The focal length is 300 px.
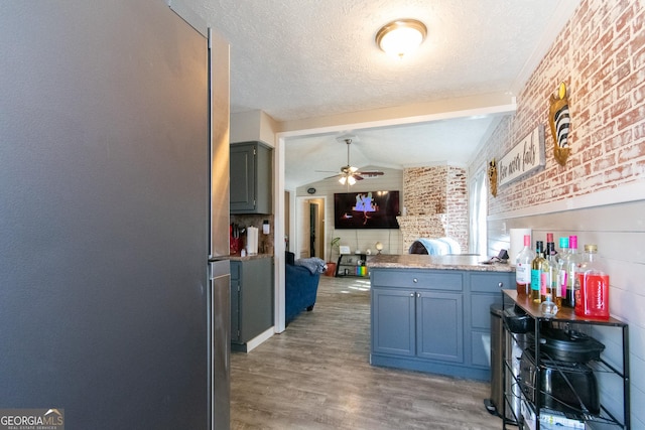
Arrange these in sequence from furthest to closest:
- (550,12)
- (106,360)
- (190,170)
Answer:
(550,12), (190,170), (106,360)

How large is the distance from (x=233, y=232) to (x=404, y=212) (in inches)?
188

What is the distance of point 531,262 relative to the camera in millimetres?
1848

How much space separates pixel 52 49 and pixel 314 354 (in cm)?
302

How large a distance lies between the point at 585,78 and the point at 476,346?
2055 mm

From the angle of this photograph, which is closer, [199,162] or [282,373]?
[199,162]

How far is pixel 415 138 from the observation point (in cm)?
496

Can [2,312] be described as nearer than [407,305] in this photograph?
Yes

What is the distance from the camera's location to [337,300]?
17.2 ft

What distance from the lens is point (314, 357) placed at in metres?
2.91

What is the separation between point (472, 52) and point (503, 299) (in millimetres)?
1873

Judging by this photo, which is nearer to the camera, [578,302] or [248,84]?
[578,302]

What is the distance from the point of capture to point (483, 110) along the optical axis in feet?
9.83

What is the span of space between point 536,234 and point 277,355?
100 inches

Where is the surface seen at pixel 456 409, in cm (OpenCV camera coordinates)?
(94, 137, 209)

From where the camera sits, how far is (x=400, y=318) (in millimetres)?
2688

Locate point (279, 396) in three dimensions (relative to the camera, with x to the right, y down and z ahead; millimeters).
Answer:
(-325, 1377, 2262)

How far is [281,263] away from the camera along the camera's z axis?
3674mm

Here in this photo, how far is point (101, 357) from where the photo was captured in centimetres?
56

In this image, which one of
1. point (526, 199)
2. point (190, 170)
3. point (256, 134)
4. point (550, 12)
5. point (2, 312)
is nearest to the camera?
point (2, 312)

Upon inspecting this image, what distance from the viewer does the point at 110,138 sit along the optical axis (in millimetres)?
582

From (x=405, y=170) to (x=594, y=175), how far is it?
5.73 metres

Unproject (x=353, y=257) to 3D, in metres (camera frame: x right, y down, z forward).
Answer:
(0.83, 1.15, 8.06)
